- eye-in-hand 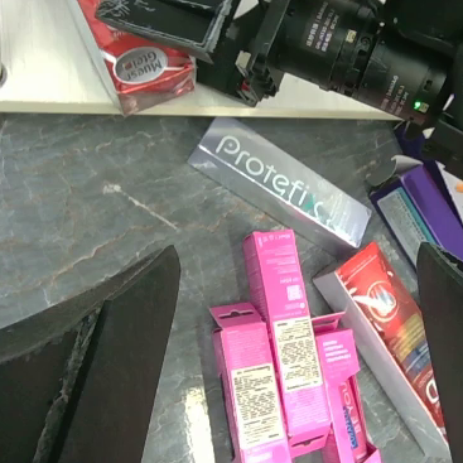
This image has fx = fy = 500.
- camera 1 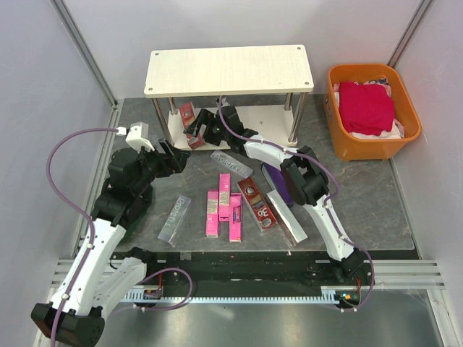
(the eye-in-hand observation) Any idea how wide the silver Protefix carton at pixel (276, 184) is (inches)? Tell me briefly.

Maybe 2.1 in.

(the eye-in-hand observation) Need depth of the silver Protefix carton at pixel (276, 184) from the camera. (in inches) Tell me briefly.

16.9 in.

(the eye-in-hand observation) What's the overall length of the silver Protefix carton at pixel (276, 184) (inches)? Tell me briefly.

Around 6.6 in long.

